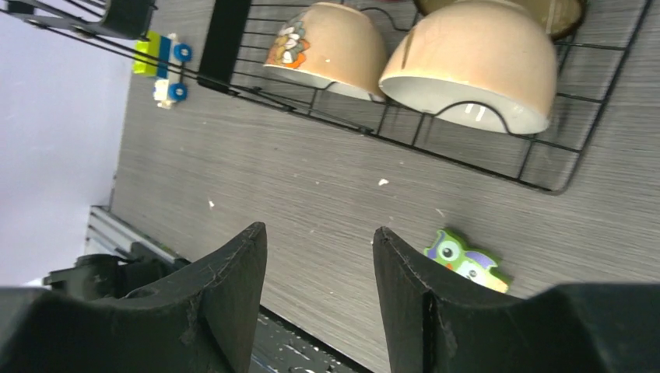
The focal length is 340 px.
gap fingertips the tan bowl at pixel column 475, row 54: 13.1 centimetres
